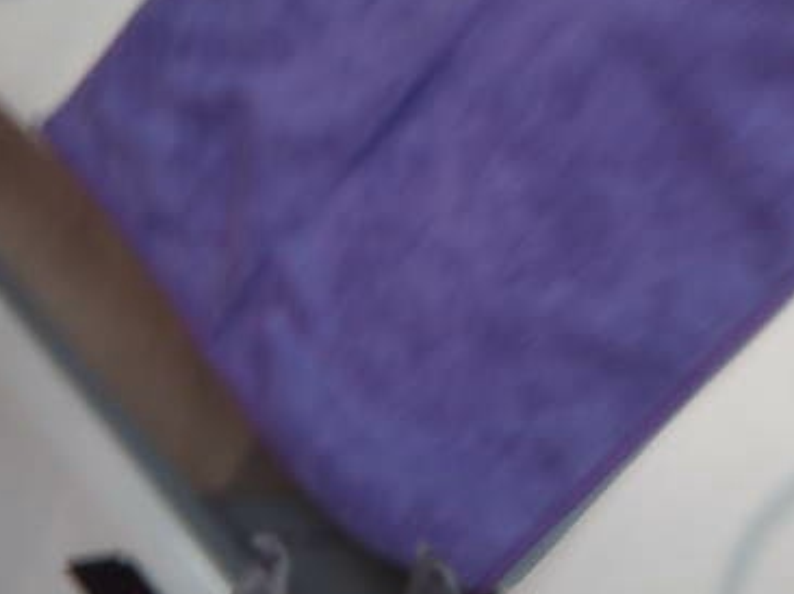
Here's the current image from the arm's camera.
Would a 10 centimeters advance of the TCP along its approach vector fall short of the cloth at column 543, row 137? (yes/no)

Yes.

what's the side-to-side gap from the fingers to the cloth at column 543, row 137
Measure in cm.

Maybe 3.9 centimeters to the right.

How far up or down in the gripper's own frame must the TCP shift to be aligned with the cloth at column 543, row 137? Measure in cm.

It's 9.2 centimeters down in the gripper's frame.

